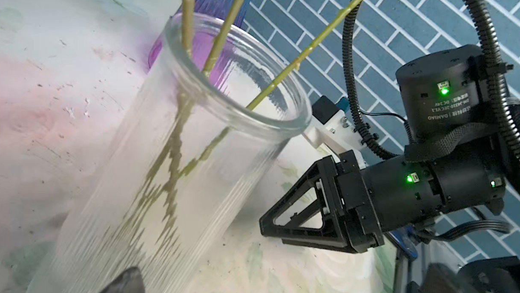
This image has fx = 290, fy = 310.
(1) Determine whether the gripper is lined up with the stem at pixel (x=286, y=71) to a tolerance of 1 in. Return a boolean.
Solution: false
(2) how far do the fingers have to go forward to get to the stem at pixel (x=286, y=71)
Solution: Around 6.6 cm to go.
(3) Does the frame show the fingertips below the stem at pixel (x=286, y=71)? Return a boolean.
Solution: True.
